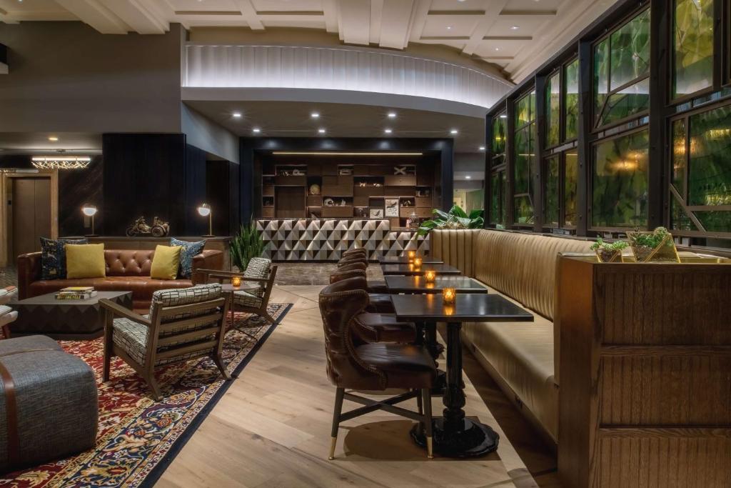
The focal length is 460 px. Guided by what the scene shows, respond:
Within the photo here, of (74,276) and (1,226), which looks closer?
(74,276)

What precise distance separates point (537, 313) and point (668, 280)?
221 centimetres

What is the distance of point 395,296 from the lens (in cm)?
289

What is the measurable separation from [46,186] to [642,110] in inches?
497

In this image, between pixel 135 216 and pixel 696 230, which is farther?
pixel 135 216

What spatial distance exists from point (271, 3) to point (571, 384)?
304 inches

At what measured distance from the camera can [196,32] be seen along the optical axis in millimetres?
8711

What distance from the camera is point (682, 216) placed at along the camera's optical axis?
282 cm

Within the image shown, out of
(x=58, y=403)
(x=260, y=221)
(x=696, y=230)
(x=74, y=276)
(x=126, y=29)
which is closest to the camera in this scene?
(x=58, y=403)

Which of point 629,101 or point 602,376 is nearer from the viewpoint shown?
point 602,376

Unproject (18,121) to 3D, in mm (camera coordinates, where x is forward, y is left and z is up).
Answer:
(8047, 6046, 2129)

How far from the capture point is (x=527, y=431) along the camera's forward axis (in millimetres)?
2670

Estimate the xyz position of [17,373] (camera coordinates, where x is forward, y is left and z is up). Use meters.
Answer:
(2.24, 1.69, -0.63)

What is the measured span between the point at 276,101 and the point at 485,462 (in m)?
7.04

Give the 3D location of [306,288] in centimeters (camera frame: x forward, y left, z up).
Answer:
(796, 102, -76)

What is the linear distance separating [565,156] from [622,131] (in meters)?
1.05

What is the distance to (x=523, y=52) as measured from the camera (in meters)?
9.56

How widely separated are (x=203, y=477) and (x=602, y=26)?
165 inches

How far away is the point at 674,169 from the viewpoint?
9.45 ft

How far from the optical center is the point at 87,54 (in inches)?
316

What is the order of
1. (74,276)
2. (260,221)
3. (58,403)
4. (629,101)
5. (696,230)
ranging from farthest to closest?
(260,221) > (74,276) > (629,101) > (696,230) > (58,403)

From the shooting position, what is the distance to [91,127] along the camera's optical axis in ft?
26.5

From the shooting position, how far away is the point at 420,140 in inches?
444
